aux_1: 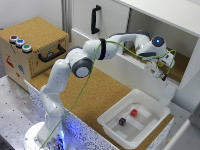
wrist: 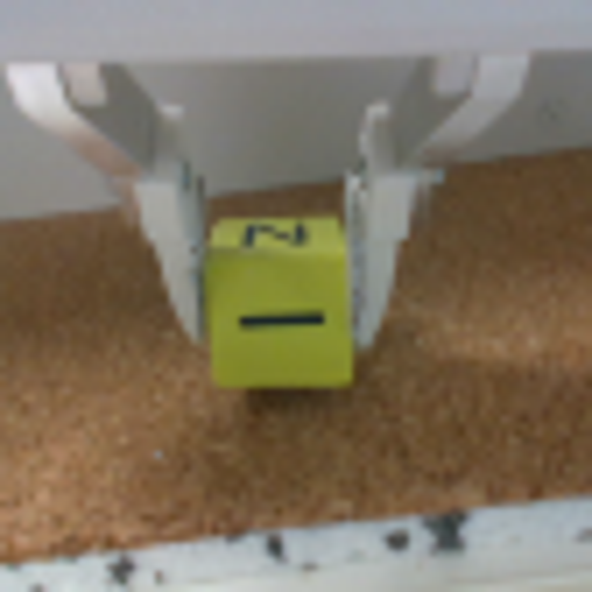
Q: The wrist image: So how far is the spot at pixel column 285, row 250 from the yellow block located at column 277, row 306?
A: about 1.3 cm
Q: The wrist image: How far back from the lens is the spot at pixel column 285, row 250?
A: about 17.0 cm
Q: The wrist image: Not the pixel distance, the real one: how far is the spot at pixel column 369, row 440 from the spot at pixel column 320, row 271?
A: about 4.0 cm
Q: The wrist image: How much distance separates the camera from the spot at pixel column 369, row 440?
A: about 16.1 cm
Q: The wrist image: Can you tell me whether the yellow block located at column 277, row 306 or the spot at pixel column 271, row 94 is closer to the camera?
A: the yellow block located at column 277, row 306
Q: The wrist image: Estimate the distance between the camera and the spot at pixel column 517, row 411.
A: about 16.5 cm
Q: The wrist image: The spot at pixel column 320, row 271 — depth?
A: about 17.0 cm
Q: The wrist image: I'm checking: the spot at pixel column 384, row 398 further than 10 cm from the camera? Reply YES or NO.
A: YES
